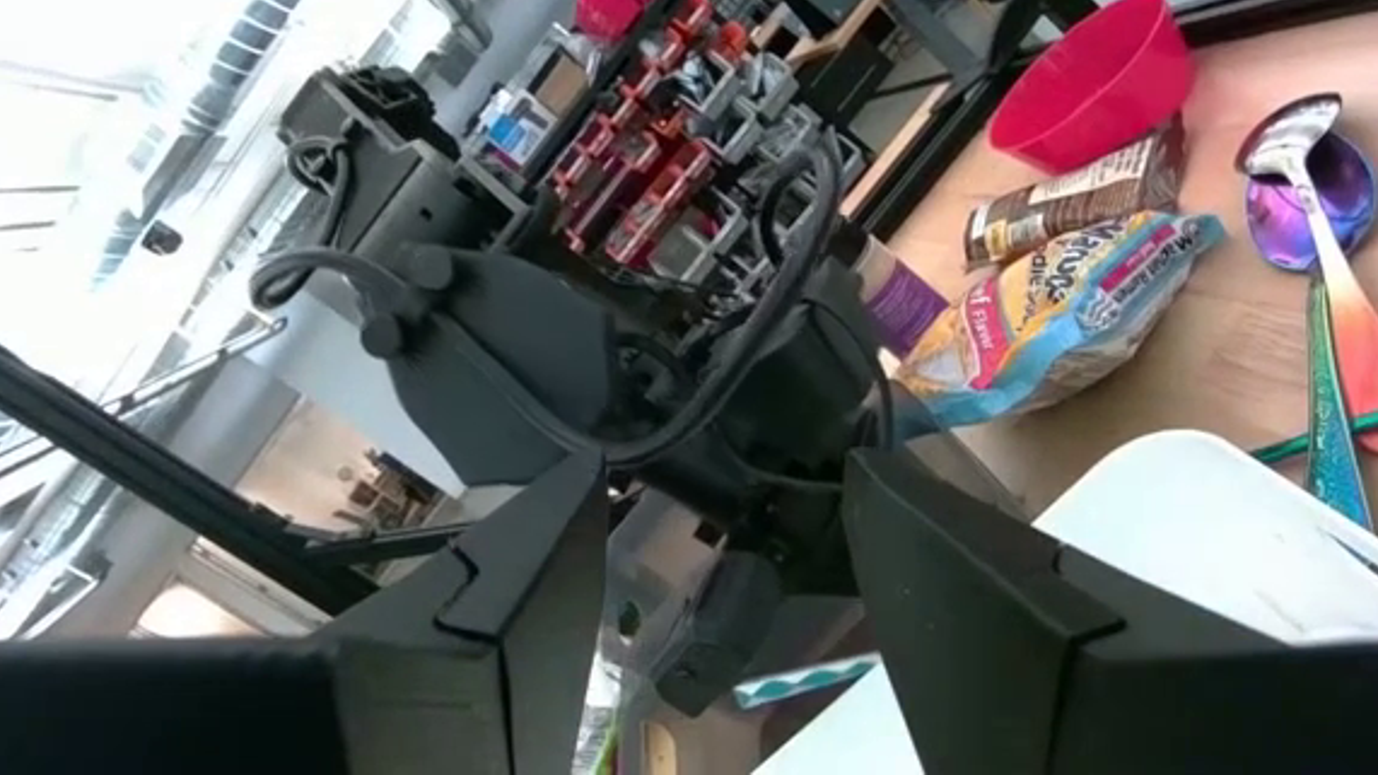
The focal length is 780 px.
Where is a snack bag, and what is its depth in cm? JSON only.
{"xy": [1048, 324], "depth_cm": 30.0}
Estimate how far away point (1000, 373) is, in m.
0.325
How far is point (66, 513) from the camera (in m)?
4.268
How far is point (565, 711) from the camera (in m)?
0.079
